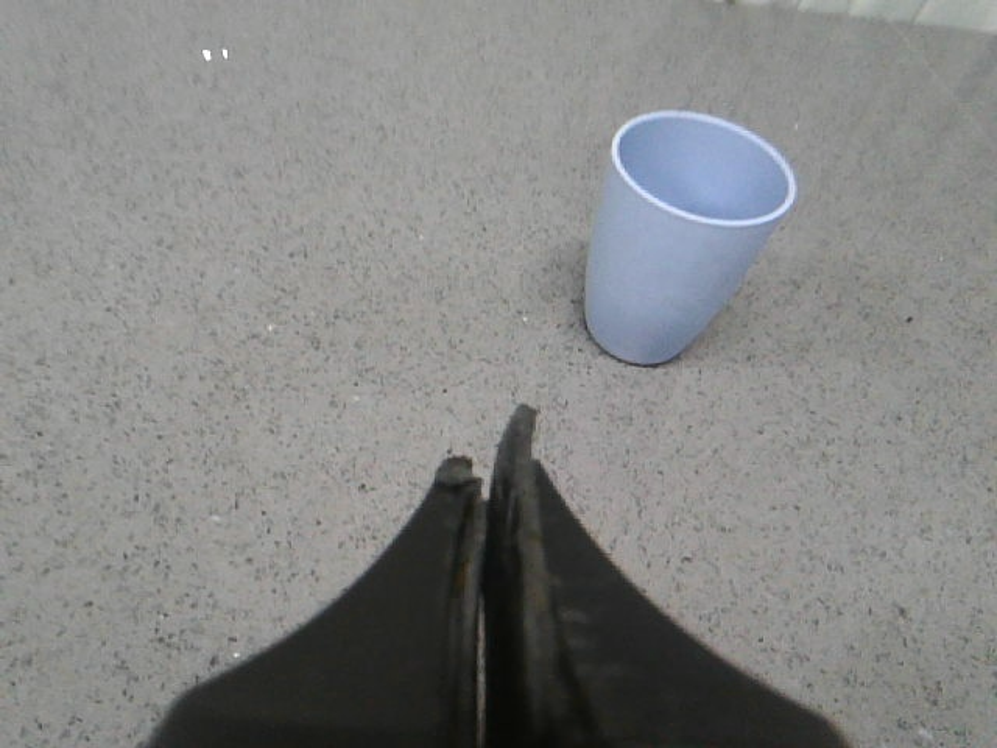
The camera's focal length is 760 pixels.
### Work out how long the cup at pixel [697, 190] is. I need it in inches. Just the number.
4.7

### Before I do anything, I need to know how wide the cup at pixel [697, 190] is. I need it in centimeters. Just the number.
7.1

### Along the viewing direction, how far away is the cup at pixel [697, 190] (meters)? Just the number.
0.369

